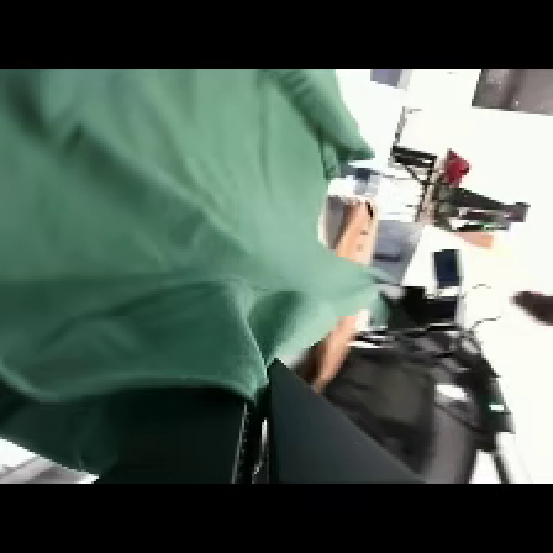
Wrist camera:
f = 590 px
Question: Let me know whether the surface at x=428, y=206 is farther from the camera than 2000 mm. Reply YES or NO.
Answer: YES

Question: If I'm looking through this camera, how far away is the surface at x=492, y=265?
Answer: Approximately 2313 mm.

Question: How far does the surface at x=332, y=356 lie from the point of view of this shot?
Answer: I'd estimate 1041 mm.

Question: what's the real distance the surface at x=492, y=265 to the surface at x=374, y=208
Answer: Close to 1446 mm.

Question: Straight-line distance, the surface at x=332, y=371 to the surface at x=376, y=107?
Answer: Estimated: 458 mm.

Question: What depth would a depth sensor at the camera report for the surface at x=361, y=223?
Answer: The surface at x=361, y=223 sits about 985 mm away.

